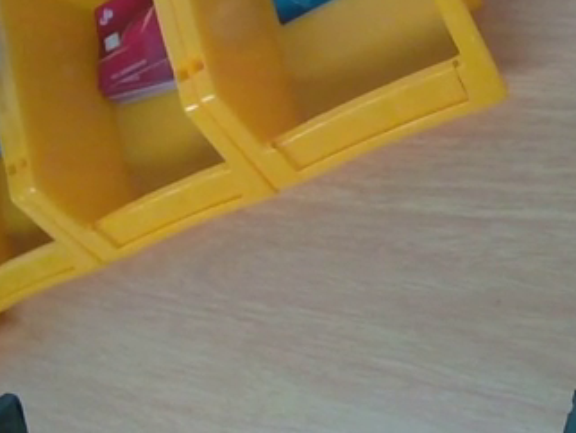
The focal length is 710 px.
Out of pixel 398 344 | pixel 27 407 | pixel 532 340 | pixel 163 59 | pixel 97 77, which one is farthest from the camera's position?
pixel 27 407

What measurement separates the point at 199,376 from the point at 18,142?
16.4 centimetres

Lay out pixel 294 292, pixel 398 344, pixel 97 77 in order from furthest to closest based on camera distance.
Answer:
pixel 97 77
pixel 294 292
pixel 398 344

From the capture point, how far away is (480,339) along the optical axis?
32.8 centimetres

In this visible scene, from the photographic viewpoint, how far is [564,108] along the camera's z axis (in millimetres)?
311

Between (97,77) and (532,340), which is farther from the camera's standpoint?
(97,77)

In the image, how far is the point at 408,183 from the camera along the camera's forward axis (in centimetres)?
34.7

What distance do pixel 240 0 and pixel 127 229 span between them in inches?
5.35

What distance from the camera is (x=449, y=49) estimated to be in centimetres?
33.4

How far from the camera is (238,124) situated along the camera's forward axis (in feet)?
1.045

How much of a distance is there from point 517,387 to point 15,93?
0.292 m

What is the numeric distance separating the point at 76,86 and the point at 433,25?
21.1 centimetres

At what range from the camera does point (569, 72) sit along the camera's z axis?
0.310 m

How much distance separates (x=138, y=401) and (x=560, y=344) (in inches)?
9.70

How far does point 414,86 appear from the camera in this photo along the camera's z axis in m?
0.300

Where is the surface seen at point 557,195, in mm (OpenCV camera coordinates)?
(120, -9, 312)

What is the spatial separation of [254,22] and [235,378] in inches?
7.62

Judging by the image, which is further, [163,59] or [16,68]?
[163,59]

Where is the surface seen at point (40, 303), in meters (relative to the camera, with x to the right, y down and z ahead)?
(-0.165, 0.058, 0.473)

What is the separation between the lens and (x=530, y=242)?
0.317m

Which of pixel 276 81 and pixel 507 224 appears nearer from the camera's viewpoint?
pixel 507 224

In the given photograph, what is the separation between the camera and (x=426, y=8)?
0.340 meters

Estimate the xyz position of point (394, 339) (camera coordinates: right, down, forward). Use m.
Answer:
(0.052, 0.060, 0.349)
